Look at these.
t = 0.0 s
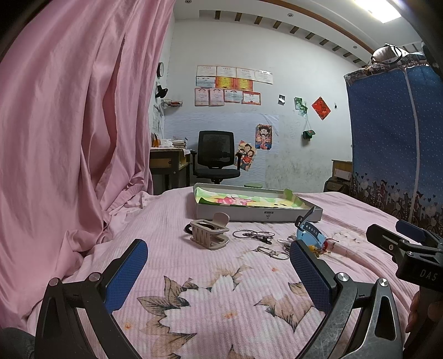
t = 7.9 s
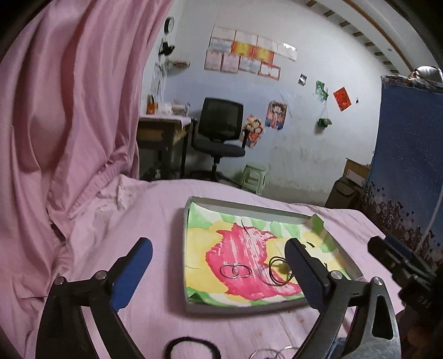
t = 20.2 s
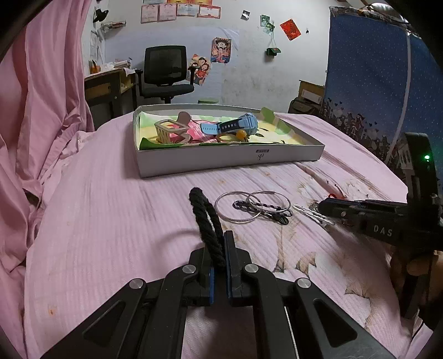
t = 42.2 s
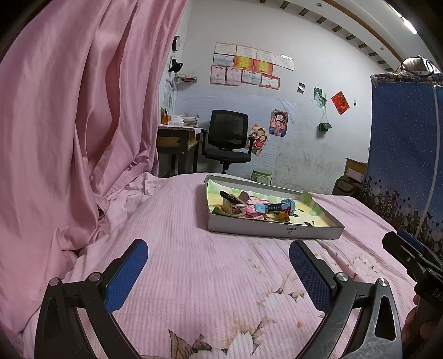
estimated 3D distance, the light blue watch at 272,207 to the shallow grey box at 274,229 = 0.09 metres
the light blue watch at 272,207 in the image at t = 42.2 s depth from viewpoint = 0.39 metres
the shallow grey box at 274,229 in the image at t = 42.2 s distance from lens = 0.30 metres
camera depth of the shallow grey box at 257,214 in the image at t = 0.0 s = 0.37 metres
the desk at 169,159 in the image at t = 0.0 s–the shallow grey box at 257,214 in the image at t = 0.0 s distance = 0.91 metres
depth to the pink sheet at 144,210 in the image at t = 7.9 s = 0.34 metres
